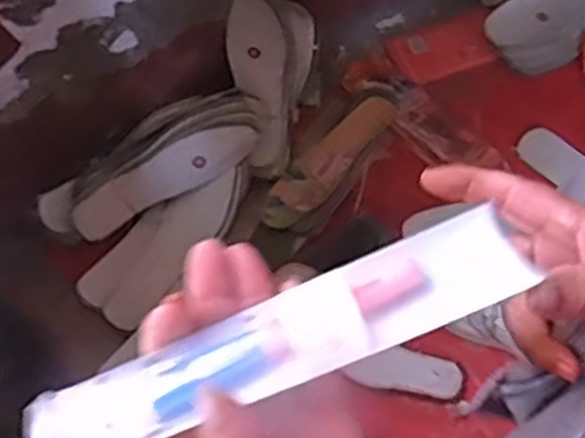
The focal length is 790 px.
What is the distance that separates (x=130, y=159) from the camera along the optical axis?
94.0 cm

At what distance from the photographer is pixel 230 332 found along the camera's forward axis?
31.4cm

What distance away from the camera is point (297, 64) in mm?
988

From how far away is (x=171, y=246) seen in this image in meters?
0.957

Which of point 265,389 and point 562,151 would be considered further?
point 562,151

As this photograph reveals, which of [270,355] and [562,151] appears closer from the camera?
[270,355]

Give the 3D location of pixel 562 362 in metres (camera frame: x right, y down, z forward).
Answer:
(0.120, 0.064, 0.337)

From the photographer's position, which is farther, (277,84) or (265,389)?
(277,84)

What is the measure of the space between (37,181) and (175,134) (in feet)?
0.532

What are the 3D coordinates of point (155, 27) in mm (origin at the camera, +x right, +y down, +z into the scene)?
(-145, -208, 886)

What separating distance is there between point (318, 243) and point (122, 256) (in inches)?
8.95

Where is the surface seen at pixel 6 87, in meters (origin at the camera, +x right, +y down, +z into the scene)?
(-0.276, -0.130, 0.826)

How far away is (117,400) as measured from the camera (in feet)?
1.010

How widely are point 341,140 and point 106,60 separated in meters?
0.298

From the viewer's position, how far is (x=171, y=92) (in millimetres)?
980

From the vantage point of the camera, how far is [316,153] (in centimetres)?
101.3

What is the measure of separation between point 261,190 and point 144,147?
0.487 feet

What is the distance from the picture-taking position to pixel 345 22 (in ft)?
3.521

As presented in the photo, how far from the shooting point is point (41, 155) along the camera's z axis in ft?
3.055

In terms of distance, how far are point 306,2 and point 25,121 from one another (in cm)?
35.8

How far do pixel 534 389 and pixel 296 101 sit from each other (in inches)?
27.41
